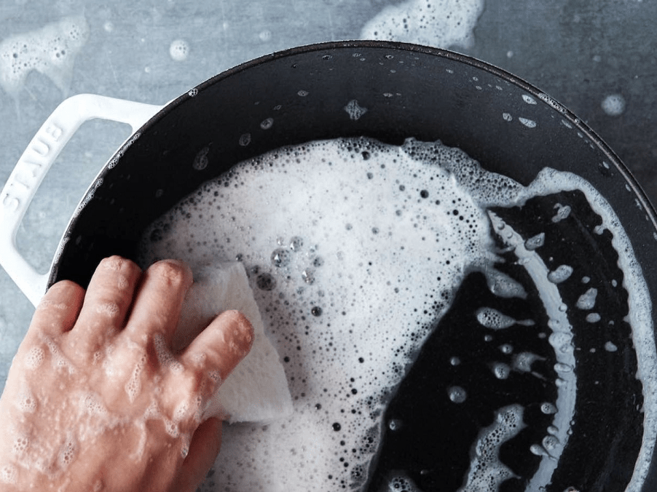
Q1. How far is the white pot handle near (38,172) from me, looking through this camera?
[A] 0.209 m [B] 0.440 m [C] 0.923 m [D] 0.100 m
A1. B

